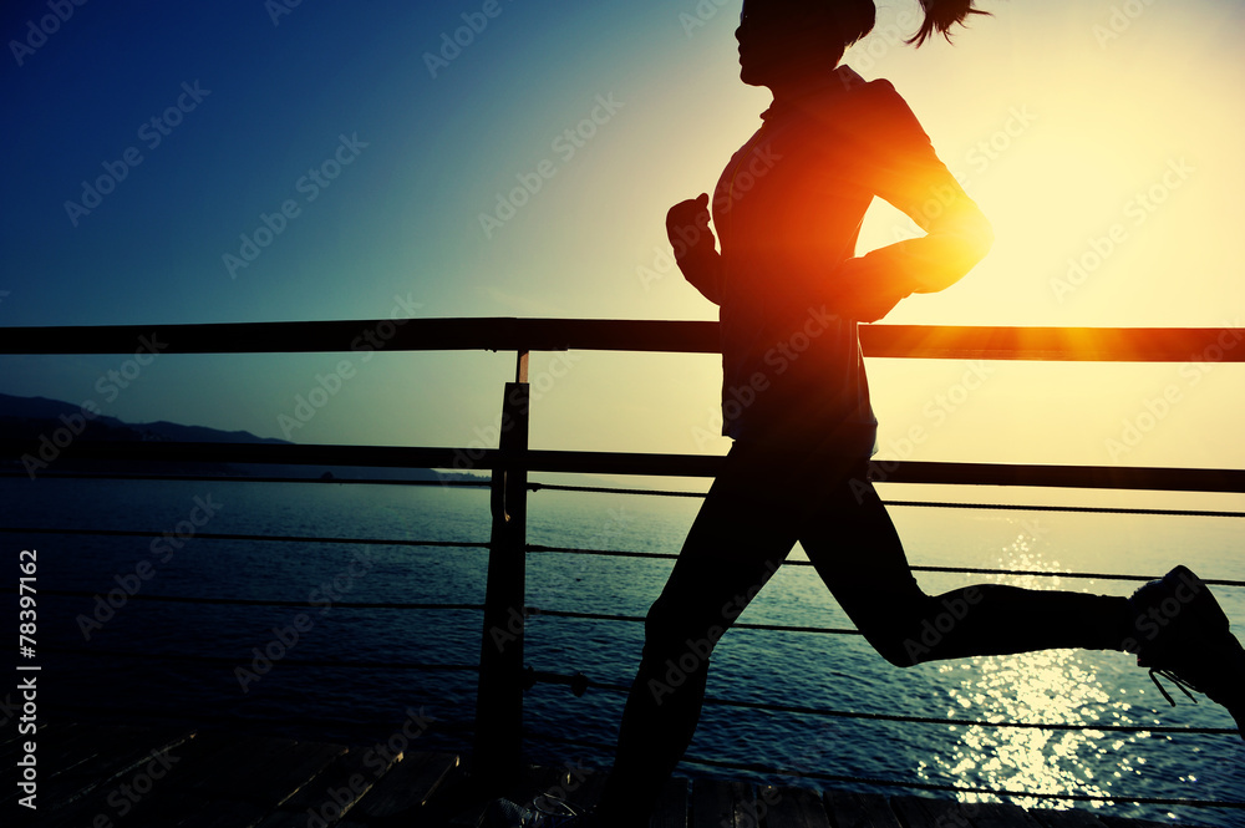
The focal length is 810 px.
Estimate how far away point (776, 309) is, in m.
1.286
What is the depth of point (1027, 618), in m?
1.326
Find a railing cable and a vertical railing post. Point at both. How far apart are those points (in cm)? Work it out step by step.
Railing cable: pixel (908, 720), depth ≈ 166.3 cm
Vertical railing post: pixel (506, 602), depth ≈ 180.6 cm
Offset in the image plane ≈ 87.5 cm
Depth offset = 180.6 - 166.3 = 14.3 cm
Total distance = √(offset in the image plane² + depth offset²) = √(87.5² + 14.3²) = 88.7 cm
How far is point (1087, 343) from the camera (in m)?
1.638
